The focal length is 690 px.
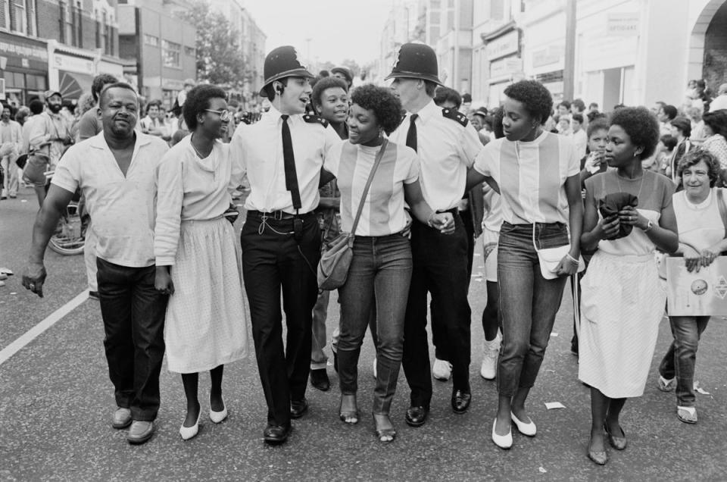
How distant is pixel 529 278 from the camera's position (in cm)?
395

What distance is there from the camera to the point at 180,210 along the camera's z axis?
12.7ft

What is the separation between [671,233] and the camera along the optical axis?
3.72 m

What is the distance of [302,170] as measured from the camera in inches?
157

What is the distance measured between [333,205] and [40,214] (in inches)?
66.7

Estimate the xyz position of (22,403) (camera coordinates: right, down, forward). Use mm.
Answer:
(-2210, 1052, 4461)

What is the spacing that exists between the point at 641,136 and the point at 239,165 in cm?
228

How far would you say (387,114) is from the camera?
3840 millimetres

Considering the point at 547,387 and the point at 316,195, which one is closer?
the point at 316,195

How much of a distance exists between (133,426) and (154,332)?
562mm

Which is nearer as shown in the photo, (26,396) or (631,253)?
(631,253)

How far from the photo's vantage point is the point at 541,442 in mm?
4000

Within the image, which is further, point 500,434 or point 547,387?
point 547,387

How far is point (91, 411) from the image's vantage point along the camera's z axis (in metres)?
4.36

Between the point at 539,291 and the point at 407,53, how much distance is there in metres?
1.67

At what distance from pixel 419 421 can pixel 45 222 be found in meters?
2.48

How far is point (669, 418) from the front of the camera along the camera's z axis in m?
4.30

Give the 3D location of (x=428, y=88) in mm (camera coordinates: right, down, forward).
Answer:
(408, -962, 4344)

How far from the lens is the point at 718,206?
464 cm

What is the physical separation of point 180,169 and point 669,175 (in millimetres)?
7676

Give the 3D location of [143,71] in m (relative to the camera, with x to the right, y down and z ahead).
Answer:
(-16.26, -12.51, 50.91)
